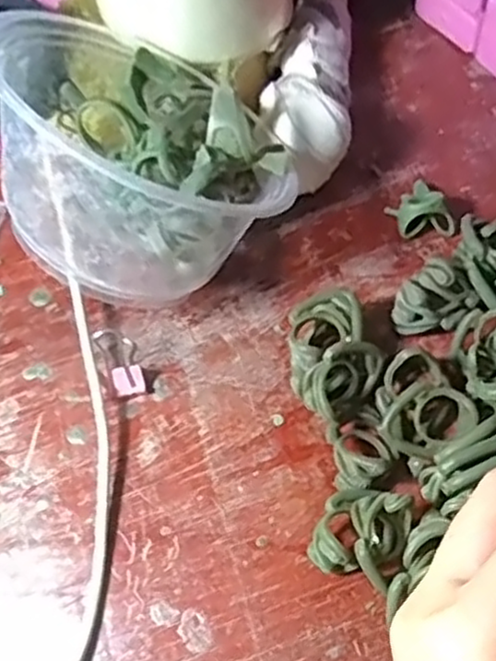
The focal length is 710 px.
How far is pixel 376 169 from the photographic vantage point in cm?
36.8

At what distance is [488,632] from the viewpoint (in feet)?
0.466

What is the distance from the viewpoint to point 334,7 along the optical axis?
1.264 ft

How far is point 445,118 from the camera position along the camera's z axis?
38.1cm

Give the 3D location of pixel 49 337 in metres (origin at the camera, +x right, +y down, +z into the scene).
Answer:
(-0.085, 0.007, 0.338)

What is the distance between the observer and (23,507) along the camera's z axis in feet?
0.976

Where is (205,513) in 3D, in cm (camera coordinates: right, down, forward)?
(-1.7, 7.4, 28.5)

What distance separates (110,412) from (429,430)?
135 millimetres

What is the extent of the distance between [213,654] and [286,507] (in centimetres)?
6.4

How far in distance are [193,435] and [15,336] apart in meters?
0.094

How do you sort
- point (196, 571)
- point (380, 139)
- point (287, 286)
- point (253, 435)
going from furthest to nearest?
point (380, 139) → point (287, 286) → point (253, 435) → point (196, 571)

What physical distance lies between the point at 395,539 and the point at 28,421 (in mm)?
163

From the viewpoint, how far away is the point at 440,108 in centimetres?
38.6

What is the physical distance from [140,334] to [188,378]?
0.101 ft

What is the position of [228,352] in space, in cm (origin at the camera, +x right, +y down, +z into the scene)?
(-0.8, 1.2, 32.3)

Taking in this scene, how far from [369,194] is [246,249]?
65mm

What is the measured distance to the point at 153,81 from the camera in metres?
0.329

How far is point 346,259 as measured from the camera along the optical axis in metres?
0.343

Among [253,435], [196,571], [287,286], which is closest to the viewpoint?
[196,571]

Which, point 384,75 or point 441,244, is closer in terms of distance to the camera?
point 441,244

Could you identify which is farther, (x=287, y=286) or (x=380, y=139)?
(x=380, y=139)

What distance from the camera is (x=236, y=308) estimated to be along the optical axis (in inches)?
13.19
